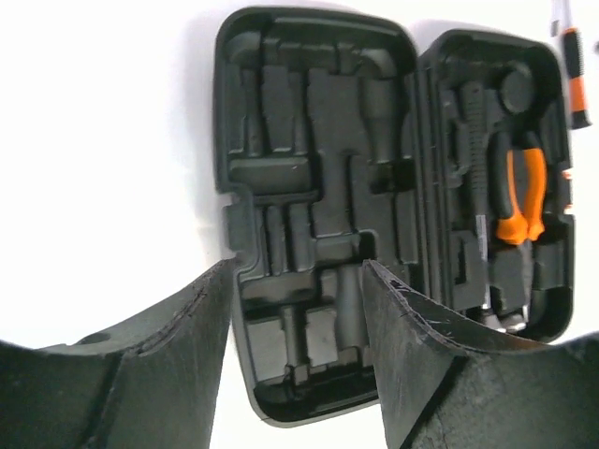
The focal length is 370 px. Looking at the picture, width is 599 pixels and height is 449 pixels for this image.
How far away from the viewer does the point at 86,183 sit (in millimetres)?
208

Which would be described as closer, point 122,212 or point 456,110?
point 122,212

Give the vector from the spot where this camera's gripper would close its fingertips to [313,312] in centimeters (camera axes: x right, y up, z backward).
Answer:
(0.9, -3.7, -8.3)

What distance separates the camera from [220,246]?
23.7 cm

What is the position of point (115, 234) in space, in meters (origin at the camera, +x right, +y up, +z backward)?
(-0.110, -0.005, -0.214)

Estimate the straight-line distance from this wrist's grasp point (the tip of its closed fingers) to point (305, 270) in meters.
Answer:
0.082

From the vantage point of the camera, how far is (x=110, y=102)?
0.692 ft

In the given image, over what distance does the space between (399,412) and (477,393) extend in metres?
0.049

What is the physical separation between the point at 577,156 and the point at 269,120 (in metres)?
0.332

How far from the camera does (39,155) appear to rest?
0.199 m

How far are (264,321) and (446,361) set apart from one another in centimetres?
16.8

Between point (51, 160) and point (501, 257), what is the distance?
31.9 centimetres

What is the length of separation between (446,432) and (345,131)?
7.89 inches

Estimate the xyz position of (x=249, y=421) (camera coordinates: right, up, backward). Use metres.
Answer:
(-0.036, -0.134, -0.247)

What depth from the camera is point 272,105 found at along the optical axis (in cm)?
21.8

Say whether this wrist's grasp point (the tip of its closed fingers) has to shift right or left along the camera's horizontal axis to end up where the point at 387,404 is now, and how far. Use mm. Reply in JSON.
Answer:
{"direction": "right", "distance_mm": 28}

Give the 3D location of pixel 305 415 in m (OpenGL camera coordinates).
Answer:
(0.002, -0.120, -0.228)

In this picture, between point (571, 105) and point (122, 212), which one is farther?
point (571, 105)

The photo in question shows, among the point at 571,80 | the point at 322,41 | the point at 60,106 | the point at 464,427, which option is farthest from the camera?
the point at 571,80

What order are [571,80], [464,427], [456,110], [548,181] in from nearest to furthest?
[464,427], [456,110], [548,181], [571,80]

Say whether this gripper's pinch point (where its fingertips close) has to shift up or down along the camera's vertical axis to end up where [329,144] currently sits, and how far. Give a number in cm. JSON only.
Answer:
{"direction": "up", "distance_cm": 7.1}

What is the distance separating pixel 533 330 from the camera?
0.312 meters

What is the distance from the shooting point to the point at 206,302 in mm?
108

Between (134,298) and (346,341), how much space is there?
137 mm

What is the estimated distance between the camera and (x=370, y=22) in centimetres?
23.8

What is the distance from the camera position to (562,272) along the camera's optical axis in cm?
31.8

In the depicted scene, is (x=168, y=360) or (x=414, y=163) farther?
(x=414, y=163)
